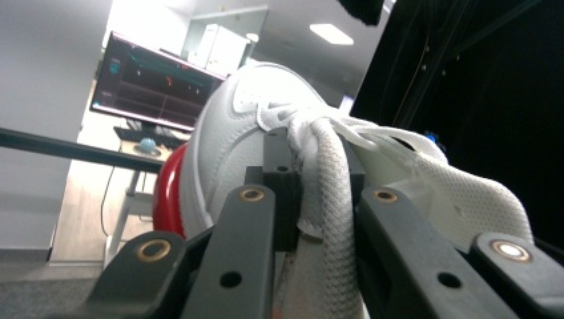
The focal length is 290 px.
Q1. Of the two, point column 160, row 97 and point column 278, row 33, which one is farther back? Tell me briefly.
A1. The farther one is point column 278, row 33.

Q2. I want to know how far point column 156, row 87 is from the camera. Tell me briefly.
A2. Maybe 1.41 m.

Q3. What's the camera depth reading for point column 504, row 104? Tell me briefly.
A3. The depth is 1.11 m.

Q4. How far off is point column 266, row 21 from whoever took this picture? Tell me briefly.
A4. Maybe 4.62 m.

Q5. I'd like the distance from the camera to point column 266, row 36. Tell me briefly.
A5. 4.64 m from the camera.

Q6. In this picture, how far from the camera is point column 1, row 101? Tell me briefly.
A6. It's 1.10 m away.

